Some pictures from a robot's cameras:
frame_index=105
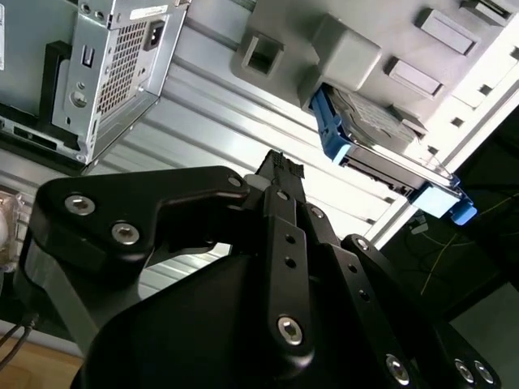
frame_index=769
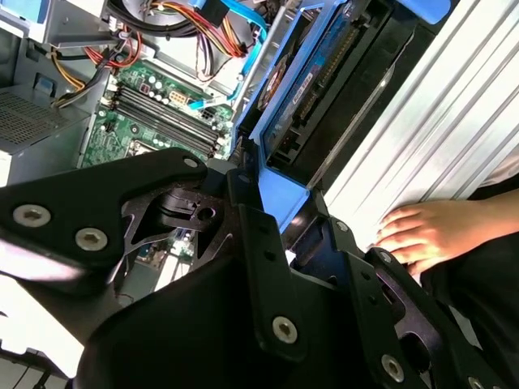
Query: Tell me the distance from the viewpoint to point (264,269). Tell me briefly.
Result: That's 0.077 meters.
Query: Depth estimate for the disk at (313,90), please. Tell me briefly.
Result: Around 0.133 meters.
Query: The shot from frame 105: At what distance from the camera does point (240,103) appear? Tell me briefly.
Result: I'd estimate 0.354 meters.
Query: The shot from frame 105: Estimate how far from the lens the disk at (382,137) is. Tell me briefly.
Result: It's 0.232 meters away.
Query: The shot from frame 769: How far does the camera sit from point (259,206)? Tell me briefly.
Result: Maybe 0.106 meters.
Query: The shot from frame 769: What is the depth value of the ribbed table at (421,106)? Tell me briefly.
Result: Around 0.416 meters.
